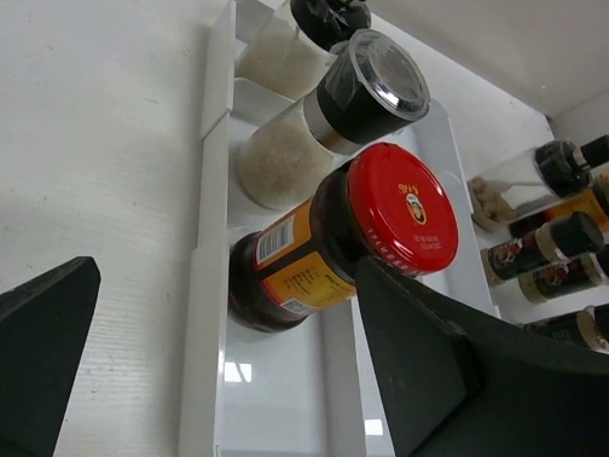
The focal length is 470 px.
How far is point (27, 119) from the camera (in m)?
0.288
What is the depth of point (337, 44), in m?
0.325
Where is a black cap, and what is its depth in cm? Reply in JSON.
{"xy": [578, 236], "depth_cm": 40.9}
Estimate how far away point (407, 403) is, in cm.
10.4
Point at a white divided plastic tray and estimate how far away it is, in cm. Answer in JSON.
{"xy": [282, 409], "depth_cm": 29.5}
